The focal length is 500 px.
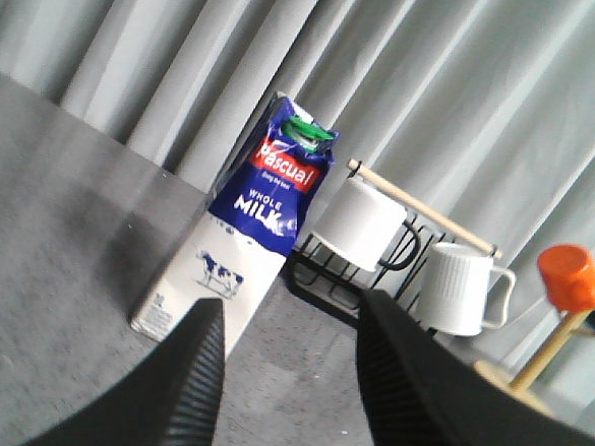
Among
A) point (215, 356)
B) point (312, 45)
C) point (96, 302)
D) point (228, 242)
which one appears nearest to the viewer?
point (215, 356)

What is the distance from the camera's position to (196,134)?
0.750 meters

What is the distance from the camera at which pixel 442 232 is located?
0.656 meters

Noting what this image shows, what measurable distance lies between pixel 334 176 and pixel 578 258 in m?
0.362

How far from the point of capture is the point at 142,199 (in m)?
0.593

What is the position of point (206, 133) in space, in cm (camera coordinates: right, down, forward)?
(-13.5, -13.4, 74.2)

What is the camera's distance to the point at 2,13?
0.679 metres

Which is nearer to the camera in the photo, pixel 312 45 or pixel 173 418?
pixel 173 418

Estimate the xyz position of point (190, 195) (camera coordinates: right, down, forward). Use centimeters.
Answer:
(-15.2, -3.9, 70.9)

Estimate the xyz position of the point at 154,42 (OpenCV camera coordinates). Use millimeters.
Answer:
(-208, -263, 720)

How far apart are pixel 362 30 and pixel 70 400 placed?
0.618 metres

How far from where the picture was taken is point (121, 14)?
0.676 meters

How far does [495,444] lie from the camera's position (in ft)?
0.212

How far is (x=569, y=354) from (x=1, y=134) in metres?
0.953

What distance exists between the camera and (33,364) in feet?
0.942

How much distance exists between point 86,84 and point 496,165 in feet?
2.063

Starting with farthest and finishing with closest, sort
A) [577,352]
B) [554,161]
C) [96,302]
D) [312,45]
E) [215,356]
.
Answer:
[577,352], [554,161], [312,45], [96,302], [215,356]

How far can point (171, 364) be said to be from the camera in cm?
8.7

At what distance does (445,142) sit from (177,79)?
41.8 cm

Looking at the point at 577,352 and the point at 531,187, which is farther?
the point at 577,352

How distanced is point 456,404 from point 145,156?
72.3 centimetres

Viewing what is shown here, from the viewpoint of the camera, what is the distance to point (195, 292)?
0.360 m

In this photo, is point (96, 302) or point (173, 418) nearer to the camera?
point (173, 418)
